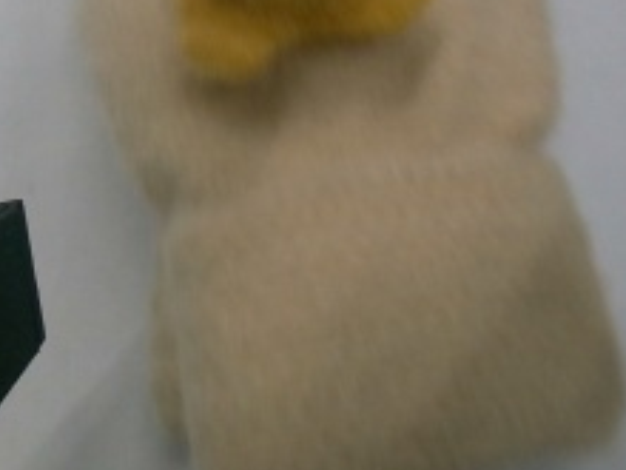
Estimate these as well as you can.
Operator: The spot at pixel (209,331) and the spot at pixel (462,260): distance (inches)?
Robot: 1.8 inches
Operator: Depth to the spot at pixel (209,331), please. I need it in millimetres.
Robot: 104 millimetres
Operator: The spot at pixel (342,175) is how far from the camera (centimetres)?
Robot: 11.4 centimetres
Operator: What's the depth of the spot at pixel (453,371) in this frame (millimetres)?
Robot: 102 millimetres
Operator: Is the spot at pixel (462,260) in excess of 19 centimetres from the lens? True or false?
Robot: False
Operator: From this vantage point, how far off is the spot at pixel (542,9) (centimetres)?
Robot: 16.8 centimetres
